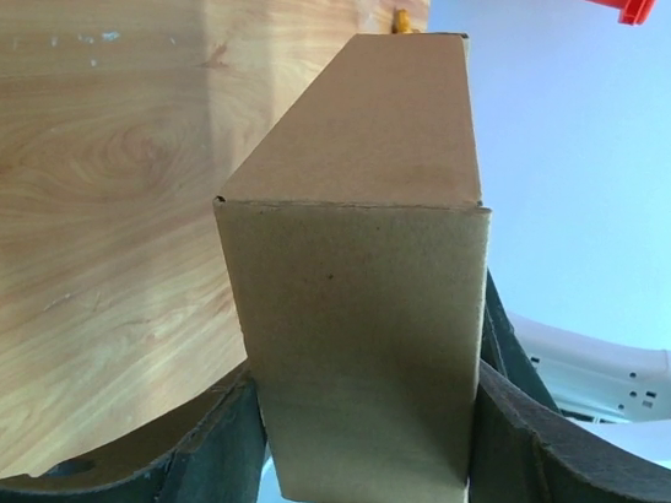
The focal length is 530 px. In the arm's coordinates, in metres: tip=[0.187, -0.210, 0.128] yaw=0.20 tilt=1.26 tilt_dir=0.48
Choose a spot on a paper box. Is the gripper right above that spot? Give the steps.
Paper box: pixel (353, 217)
Where the gripper would land: (12, 277)
Offset right in the image ≈ -0.030 m (as if seen from straight overhead; perspective puts the point's pixel right of the landing spot)
Offset up in the image ≈ 0.061 m
Image right, in the arm's axes = (cos(yaw), sin(yaw)) = (cos(0.20), sin(0.20)) = (0.980, 0.199)
Image up, in the arm's axes = (-sin(yaw), cos(yaw)) = (-0.199, 0.980)
Move = offset right · image right + offset up · image up = -0.030 · (0.980, 0.199) + 0.061 · (-0.199, 0.980) = (-0.042, 0.054) m
Target = tip + move = (0.187, -0.210) + (-0.042, 0.054) = (0.145, -0.156) m
Distance to move = √((-0.042)² + 0.054²) = 0.068 m
Lined up (within 0.02 m)? 0.068 ≥ 0.02, so no
